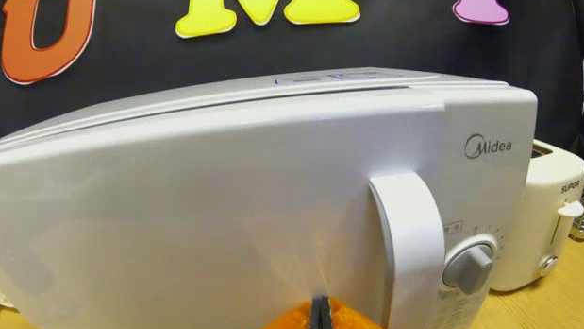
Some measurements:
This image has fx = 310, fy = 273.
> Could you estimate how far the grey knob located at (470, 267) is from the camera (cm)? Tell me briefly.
13.2 cm or so.
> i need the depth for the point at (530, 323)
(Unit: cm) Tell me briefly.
17.4 cm from the camera.
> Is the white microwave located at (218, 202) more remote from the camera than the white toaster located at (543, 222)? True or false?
False.
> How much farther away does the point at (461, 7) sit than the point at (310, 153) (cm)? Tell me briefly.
38.5 cm farther.
